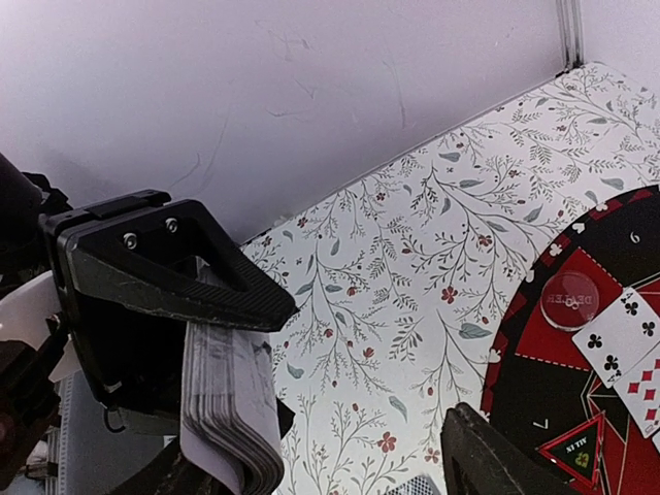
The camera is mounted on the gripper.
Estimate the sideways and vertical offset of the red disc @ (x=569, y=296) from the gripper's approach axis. right by 22.7cm, then down by 7.6cm
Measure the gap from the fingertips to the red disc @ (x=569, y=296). 29.4cm
